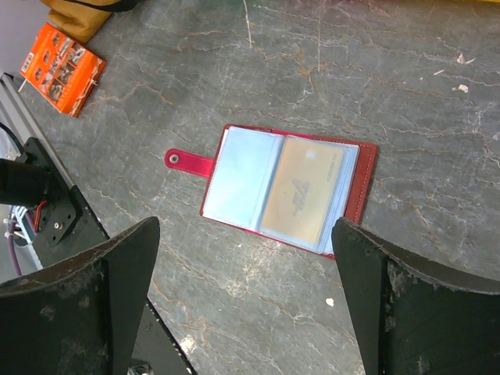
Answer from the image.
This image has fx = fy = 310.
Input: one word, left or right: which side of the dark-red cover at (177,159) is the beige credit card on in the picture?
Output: right
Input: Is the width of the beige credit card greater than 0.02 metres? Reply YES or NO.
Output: YES
